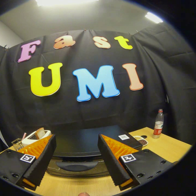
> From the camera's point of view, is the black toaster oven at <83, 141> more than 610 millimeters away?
No
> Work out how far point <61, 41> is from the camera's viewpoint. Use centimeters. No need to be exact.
About 73 centimeters
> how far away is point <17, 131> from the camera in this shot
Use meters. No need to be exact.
About 0.50 meters
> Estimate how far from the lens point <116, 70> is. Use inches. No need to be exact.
About 30 inches
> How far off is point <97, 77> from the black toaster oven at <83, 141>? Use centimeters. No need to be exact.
About 57 centimeters
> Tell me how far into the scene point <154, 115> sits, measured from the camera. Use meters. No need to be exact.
About 0.76 meters
